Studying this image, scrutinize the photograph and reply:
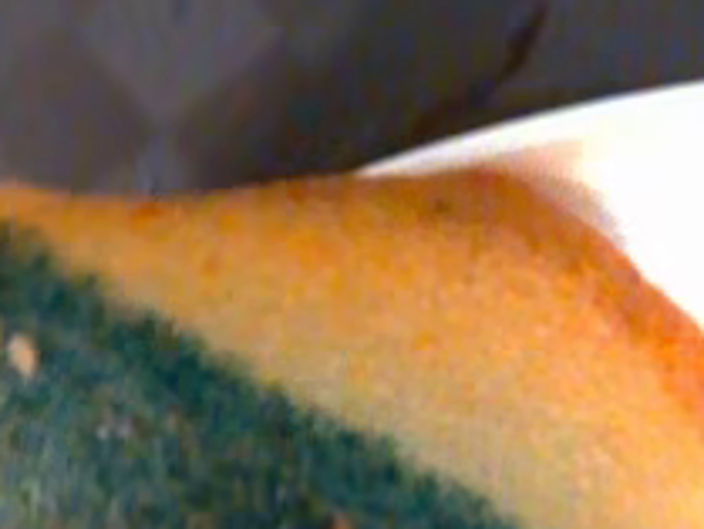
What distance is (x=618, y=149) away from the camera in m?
0.092

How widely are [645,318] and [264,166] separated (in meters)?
0.032

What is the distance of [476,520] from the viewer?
0.077 m

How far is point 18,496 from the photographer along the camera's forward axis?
68 millimetres

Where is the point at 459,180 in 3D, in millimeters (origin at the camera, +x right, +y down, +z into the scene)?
(8, -6, 89)

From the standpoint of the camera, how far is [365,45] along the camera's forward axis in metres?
0.093

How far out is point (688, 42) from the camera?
95 millimetres

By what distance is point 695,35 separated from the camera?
0.311 ft

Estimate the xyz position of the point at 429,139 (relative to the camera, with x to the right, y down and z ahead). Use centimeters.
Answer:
(0.6, -1.0, 9.5)

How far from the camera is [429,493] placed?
0.248ft

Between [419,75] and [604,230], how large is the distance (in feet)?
0.062

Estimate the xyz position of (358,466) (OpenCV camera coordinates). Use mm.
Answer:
(0, 13, 73)

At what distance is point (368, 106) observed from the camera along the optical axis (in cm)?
9.4

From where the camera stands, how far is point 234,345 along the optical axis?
7.2 centimetres

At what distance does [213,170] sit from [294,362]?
26mm

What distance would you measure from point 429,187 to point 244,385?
0.081ft

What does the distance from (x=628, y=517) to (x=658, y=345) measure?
0.014m

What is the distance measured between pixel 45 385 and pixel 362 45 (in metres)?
0.041
